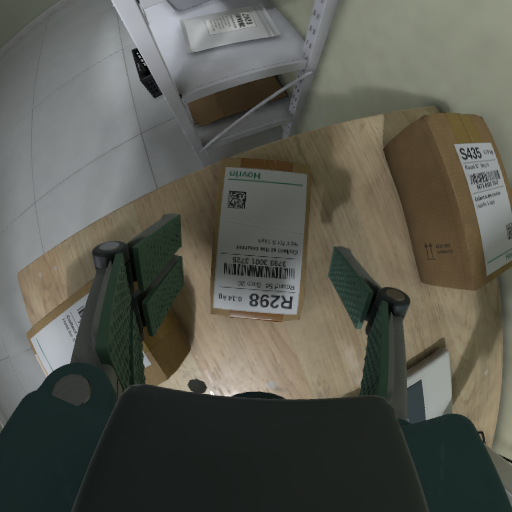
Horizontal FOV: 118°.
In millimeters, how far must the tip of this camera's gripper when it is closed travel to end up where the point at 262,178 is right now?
89

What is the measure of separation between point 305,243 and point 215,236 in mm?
81

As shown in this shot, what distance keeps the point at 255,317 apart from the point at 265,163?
0.142 m

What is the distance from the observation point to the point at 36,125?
41.51 inches

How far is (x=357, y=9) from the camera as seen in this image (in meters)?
0.274

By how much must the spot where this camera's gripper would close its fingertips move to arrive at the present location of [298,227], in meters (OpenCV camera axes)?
(0.038, -0.032, 0.044)

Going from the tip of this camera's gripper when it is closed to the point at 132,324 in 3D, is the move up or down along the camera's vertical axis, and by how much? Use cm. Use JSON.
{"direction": "down", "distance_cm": 2.8}

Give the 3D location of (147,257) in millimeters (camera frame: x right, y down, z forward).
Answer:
(-59, 1, 126)

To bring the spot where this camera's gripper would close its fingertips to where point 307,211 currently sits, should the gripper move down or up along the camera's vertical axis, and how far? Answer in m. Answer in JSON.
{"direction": "up", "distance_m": 0.047}

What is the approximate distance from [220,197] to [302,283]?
4.22 inches

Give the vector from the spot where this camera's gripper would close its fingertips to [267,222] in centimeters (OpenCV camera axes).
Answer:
(1.0, -3.6, 4.4)

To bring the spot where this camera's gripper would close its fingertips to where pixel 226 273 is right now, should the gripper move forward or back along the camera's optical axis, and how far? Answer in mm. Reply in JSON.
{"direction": "forward", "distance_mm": 43}

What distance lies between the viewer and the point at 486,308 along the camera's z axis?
26.2cm

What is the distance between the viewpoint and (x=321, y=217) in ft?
0.853

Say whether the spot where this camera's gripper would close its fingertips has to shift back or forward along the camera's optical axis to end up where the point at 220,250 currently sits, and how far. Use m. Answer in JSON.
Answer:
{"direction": "forward", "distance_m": 0.043}

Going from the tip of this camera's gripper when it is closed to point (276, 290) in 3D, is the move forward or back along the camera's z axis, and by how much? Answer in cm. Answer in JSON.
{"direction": "forward", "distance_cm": 4.4}

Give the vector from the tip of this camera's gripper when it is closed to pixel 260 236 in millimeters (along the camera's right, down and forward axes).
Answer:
(4, -24, 44)

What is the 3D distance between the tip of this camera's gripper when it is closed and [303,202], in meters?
0.083

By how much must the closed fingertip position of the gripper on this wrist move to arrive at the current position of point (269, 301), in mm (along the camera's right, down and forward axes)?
(12, 34, 44)

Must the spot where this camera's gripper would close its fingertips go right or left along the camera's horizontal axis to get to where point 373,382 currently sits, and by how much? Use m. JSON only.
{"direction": "right", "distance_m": 0.043}
